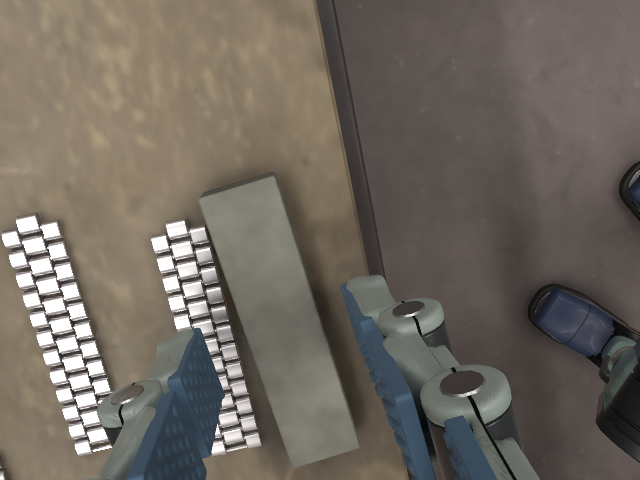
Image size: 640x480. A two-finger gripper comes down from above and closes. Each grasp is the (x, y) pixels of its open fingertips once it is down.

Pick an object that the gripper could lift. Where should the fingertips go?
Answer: [[216, 340], [351, 299]]

